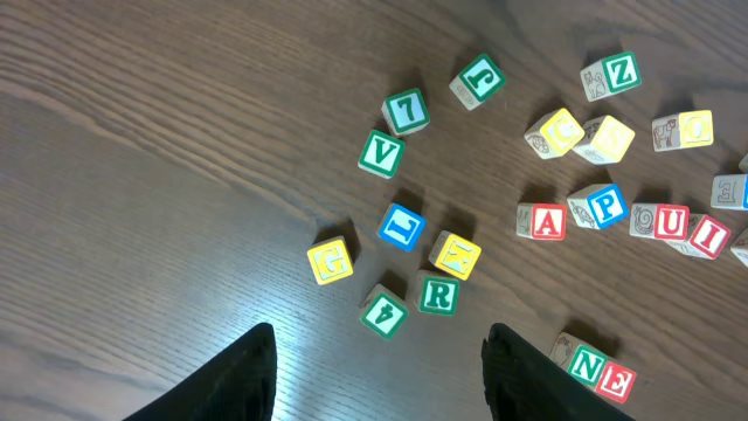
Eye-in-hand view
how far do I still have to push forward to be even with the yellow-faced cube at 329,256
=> roughly 186 mm
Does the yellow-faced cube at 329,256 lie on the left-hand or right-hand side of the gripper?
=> left
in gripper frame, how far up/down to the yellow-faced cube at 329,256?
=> 95 mm down
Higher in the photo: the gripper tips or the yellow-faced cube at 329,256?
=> the yellow-faced cube at 329,256
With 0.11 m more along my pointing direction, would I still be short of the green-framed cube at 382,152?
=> yes
